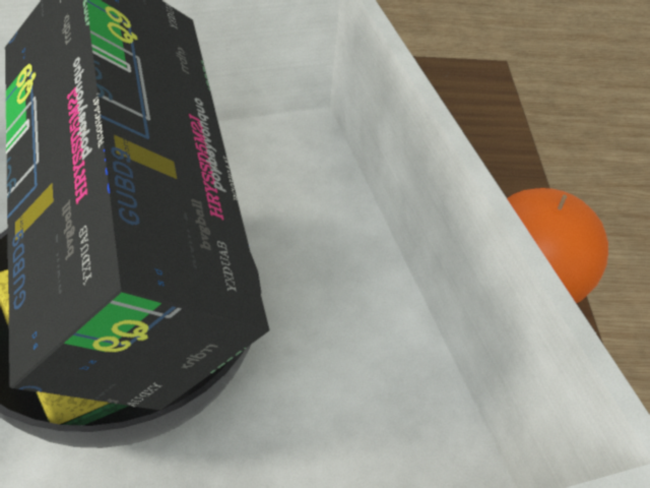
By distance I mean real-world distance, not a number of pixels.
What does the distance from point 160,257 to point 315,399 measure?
177mm

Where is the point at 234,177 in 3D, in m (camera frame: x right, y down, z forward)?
(-0.066, -0.049, 0.531)

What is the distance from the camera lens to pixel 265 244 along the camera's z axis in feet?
1.602

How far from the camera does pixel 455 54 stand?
2.311m

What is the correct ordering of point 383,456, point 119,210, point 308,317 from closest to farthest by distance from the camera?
1. point 119,210
2. point 383,456
3. point 308,317

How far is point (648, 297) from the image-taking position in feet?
5.480

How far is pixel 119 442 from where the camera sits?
1.099 feet

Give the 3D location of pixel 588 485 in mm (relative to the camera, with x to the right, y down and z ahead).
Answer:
(94, 86, 261)

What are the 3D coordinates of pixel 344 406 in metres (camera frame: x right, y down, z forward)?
(0.011, 0.091, 0.409)

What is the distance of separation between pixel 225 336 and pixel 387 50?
24.6 centimetres

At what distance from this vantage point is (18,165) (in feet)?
1.065

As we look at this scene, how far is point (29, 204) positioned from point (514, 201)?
0.909ft

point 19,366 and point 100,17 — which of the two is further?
point 100,17

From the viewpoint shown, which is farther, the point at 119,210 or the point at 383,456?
the point at 383,456

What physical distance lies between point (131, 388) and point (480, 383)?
0.650ft

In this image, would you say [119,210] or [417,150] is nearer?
[119,210]

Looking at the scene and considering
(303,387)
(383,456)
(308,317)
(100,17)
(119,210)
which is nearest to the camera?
(119,210)

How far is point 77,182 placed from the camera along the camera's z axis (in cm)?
28.2

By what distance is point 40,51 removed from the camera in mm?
346

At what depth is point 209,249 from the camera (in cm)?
28.8

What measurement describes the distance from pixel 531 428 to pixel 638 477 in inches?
3.63

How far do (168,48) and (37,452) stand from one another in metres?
0.217

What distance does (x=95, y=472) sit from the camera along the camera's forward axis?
373 millimetres
